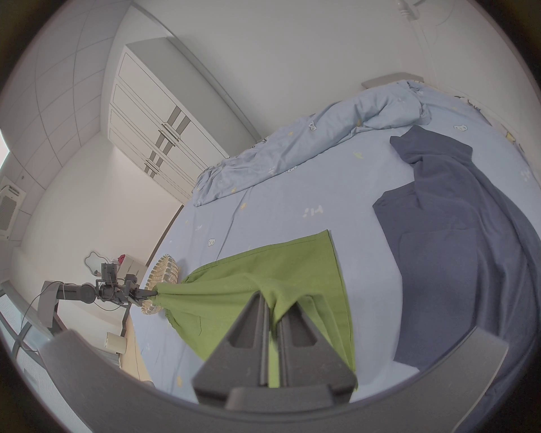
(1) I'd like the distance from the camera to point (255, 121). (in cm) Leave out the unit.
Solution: 136.8
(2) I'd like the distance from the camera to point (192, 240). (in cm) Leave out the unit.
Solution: 66.4
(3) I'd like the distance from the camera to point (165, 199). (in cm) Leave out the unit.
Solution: 246.2
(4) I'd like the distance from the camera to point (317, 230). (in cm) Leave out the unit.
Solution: 31.1
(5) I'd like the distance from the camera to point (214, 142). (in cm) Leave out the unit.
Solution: 112.7
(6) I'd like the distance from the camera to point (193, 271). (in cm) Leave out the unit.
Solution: 49.2
